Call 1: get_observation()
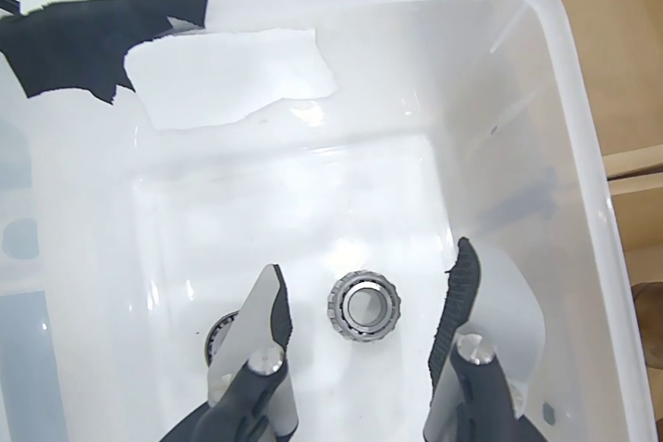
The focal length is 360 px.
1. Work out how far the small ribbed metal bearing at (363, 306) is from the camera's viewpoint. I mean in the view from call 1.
Somewhere near 8 in.
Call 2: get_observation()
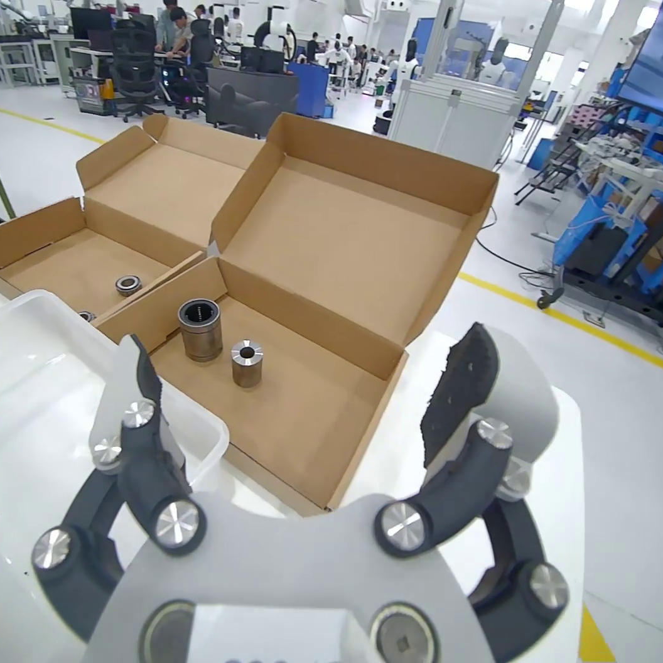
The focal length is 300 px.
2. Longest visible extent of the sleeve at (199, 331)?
3 in.
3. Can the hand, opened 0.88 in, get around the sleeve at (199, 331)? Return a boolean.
false
